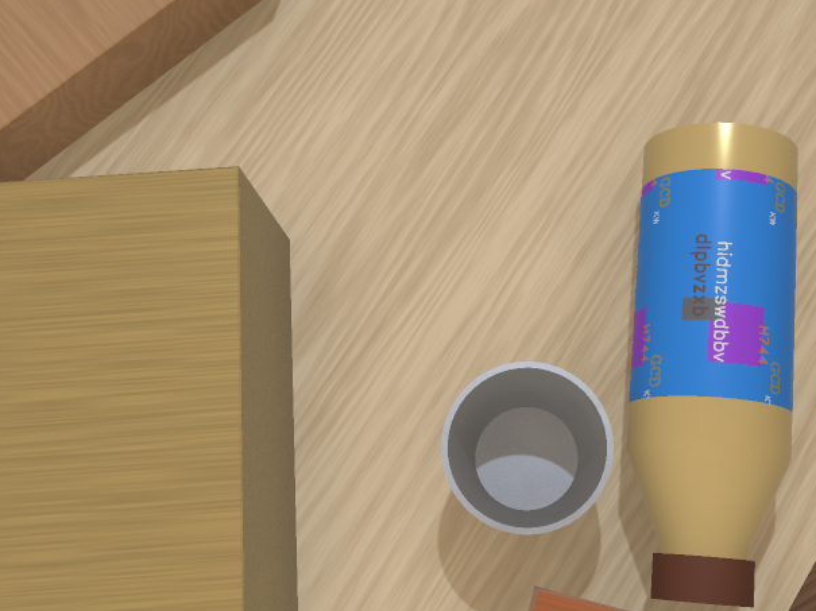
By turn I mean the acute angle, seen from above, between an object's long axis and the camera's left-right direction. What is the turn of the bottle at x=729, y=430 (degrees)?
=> 84
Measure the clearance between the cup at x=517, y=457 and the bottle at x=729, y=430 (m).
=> 0.007
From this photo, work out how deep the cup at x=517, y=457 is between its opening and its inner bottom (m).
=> 0.035
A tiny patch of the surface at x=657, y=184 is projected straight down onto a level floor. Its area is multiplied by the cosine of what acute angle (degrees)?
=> 60
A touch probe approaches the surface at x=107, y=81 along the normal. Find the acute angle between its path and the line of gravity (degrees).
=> 90
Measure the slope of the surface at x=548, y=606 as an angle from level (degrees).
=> 62
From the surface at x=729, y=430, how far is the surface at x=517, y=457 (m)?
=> 0.076
